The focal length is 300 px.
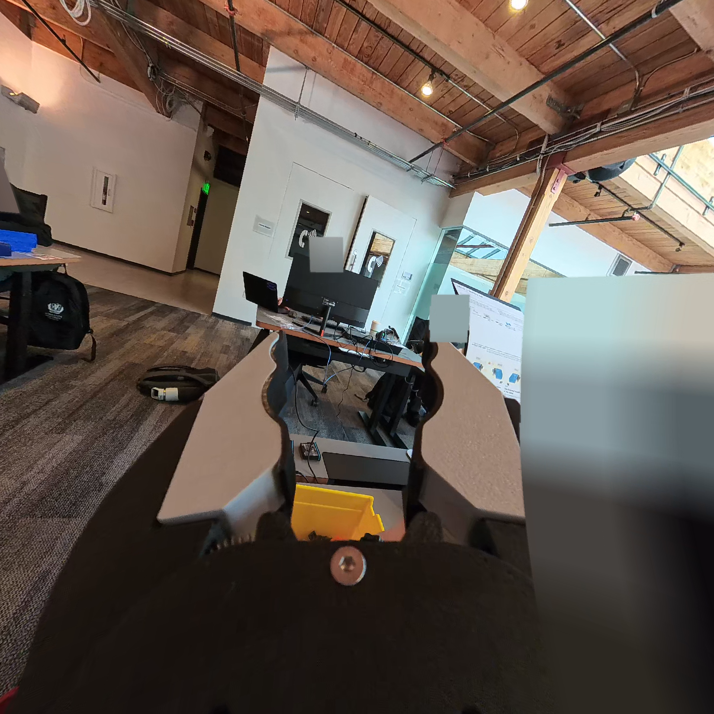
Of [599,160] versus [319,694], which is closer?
[319,694]

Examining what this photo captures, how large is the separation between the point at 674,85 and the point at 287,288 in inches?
129.60

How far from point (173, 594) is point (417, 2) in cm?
362.2

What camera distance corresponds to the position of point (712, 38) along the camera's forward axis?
1824 millimetres

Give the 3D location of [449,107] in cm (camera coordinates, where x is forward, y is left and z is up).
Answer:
(363.9, -112.3, 302.9)

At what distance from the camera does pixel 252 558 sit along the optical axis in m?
0.05

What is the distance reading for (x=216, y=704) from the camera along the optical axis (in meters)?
0.04

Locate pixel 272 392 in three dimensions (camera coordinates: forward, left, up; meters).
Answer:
(0.098, 0.028, -0.012)

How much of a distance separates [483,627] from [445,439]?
0.04 meters

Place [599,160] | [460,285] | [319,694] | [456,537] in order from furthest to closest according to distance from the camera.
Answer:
[599,160]
[460,285]
[456,537]
[319,694]

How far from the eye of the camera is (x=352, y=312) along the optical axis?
1.89 meters

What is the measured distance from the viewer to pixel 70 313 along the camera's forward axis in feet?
6.33

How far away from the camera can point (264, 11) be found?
3.00 meters

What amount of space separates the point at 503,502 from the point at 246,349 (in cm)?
364.1

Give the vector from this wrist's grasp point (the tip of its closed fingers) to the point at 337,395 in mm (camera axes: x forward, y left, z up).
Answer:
(2929, 200, -406)

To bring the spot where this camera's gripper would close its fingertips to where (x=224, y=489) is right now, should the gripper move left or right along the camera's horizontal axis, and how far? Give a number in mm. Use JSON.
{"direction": "left", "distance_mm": 29}

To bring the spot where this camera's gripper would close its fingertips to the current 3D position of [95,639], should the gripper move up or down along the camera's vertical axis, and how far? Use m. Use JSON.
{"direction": "down", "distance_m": 0.057}

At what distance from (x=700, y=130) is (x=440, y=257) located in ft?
9.78

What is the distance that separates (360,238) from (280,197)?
1.26 m

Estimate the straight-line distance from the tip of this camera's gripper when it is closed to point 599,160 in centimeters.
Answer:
392.1

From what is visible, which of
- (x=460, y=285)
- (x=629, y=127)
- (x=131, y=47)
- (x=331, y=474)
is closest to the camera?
(x=331, y=474)

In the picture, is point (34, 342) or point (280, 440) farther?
point (34, 342)

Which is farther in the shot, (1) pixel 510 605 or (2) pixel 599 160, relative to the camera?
(2) pixel 599 160

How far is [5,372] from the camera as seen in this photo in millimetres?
1678

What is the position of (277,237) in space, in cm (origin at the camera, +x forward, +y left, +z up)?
(425.8, 112.8, 170.5)

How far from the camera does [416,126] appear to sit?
378.1cm

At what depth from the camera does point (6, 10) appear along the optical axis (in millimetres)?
4318
